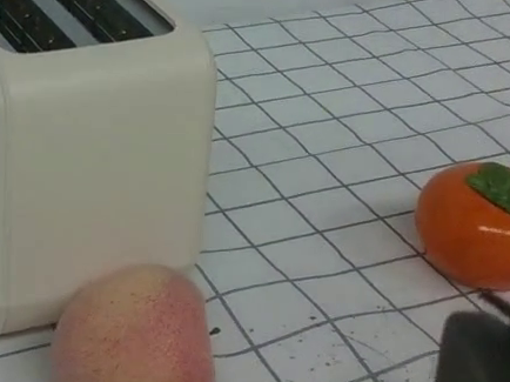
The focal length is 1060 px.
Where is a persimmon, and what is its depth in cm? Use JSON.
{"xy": [496, 227], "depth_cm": 59.7}
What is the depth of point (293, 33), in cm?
91.3
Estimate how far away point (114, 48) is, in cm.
49.7
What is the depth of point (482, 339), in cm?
10.6
